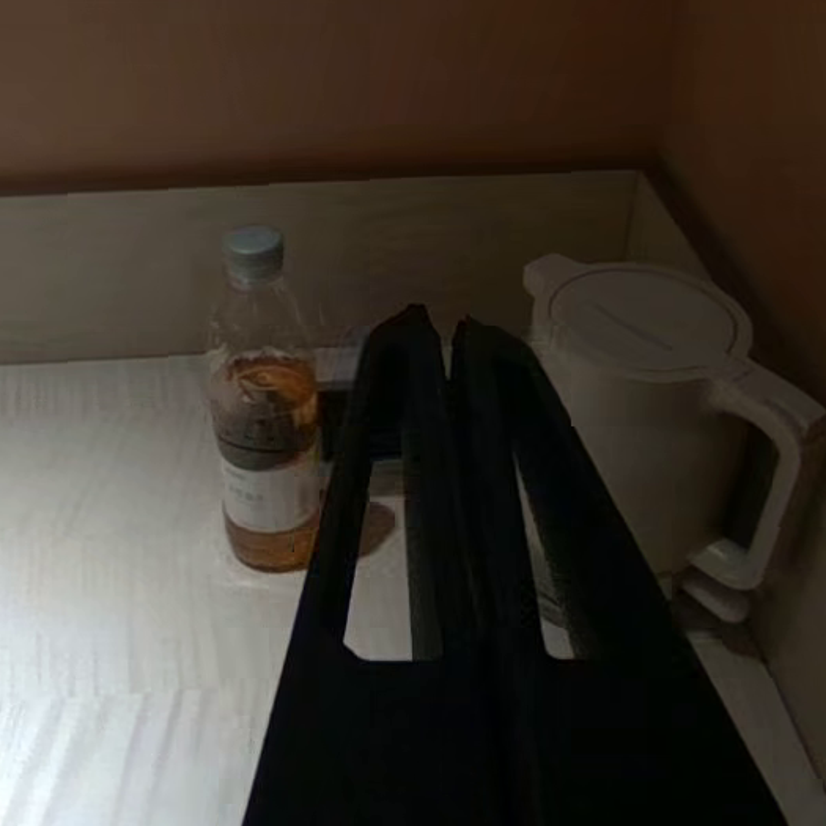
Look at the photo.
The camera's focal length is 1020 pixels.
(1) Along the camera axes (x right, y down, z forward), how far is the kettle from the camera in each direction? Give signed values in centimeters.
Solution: [13.9, -3.1, 53.7]
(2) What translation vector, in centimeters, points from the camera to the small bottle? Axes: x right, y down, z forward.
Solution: [-6.2, -1.7, 55.5]
